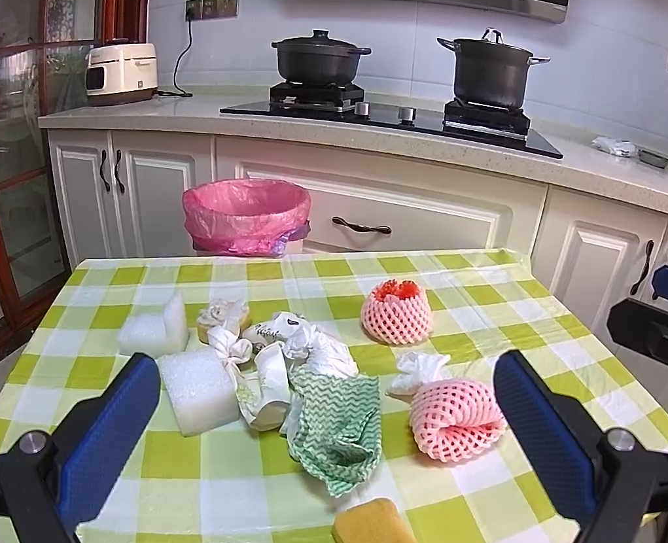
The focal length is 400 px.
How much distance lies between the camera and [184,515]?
0.276 meters

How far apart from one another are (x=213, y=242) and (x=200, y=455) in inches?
16.49

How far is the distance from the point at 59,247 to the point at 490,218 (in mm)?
1661

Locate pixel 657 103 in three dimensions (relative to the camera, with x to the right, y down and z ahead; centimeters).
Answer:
(108.3, -53.3, 93.1)

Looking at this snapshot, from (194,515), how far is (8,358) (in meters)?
1.416

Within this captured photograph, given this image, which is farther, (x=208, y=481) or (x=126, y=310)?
(x=126, y=310)

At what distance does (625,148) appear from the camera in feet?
3.048

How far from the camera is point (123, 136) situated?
0.970 meters

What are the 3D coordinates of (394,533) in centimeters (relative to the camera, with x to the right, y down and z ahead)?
(4.5, 19.6, 25.2)

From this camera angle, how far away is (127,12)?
1326 mm

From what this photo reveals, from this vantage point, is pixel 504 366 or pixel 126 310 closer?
pixel 504 366

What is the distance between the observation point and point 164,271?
61.7 cm

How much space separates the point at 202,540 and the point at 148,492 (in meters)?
0.067

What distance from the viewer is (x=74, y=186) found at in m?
1.135

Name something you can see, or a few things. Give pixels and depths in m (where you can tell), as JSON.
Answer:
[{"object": "pink liner", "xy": [245, 214]}, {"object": "rice cooker", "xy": [120, 70], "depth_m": 1.139}, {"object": "yellow sponge", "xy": [377, 542], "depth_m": 0.246}, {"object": "counter", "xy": [172, 116], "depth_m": 0.868}, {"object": "green-checked table", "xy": [485, 526], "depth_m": 0.281}, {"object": "green wavy cloth", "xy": [338, 424], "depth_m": 0.351}]

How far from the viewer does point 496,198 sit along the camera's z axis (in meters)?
0.735

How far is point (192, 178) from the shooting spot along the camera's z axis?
0.958 meters

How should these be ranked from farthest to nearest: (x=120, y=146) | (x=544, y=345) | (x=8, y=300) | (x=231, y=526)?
(x=8, y=300)
(x=120, y=146)
(x=544, y=345)
(x=231, y=526)
